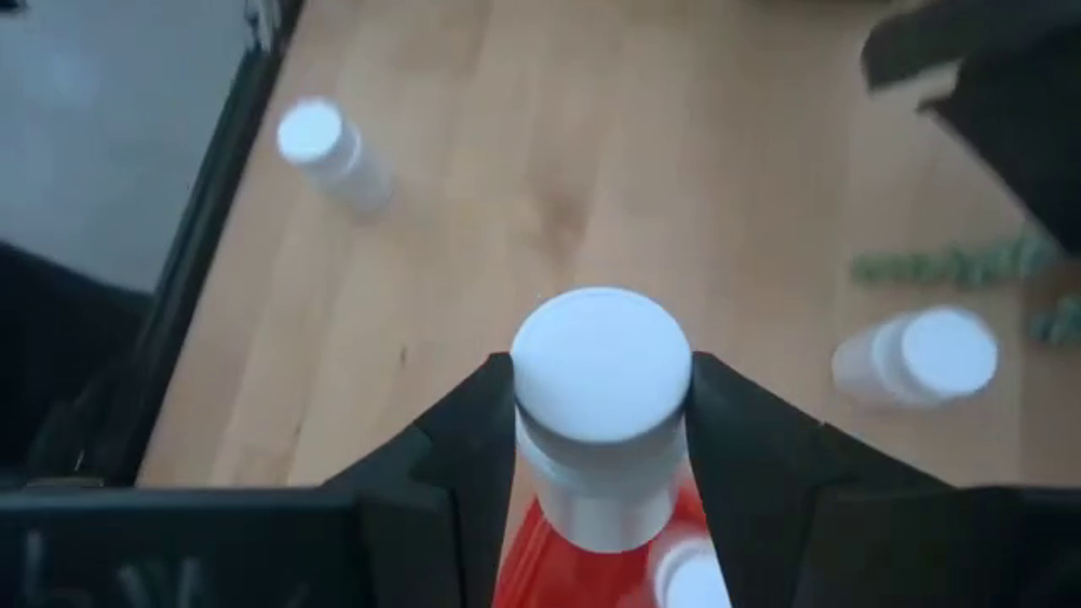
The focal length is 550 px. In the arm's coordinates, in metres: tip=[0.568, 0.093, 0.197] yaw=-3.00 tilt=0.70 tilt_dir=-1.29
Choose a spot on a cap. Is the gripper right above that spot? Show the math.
Cap: at (602, 365)
Going straight down, the gripper lands at: (591, 397)
Offset right in the picture ≈ 0.003 m
Offset up in the picture ≈ 0.004 m
Picture right, in the arm's axes = (cos(yaw), sin(yaw)) = (cos(-3.00), sin(-3.00)) = (-0.990, -0.141)
Picture up, in the arm's axes = (-sin(yaw), cos(yaw)) = (0.141, -0.990)
Move = offset right × picture right + offset up × picture up = 0.003 × (-0.990, -0.141) + 0.004 × (0.141, -0.990) = (-0.002, -0.004) m
Goal = tip + move = (0.568, 0.093) + (-0.002, -0.004) = (0.566, 0.089) m
Distance to move = √((-0.002)² + (-0.004)²) = 0.004 m
Lined up (within 0.02 m)? 0.004 < 0.02, so yes
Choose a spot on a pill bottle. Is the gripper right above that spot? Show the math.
Pill bottle: at (600, 406)
Going straight down, the gripper lands at: (591, 397)
Offset right in the picture ≈ 0.002 m
Offset up in the picture ≈ -0.003 m
Picture right, in the arm's axes = (cos(yaw), sin(yaw)) = (cos(-3.00), sin(-3.00)) = (-0.990, -0.141)
Picture up, in the arm's axes = (-sin(yaw), cos(yaw)) = (0.141, -0.990)
Move = offset right × picture right + offset up × picture up = 0.002 × (-0.990, -0.141) + (-0.003) × (0.141, -0.990) = (-0.002, 0.003) m
Goal = tip + move = (0.568, 0.093) + (-0.002, 0.003) = (0.566, 0.096) m
Distance to move = √((-0.002)² + 0.003²) = 0.004 m
Lined up (within 0.02 m)? 0.004 < 0.02, so yes
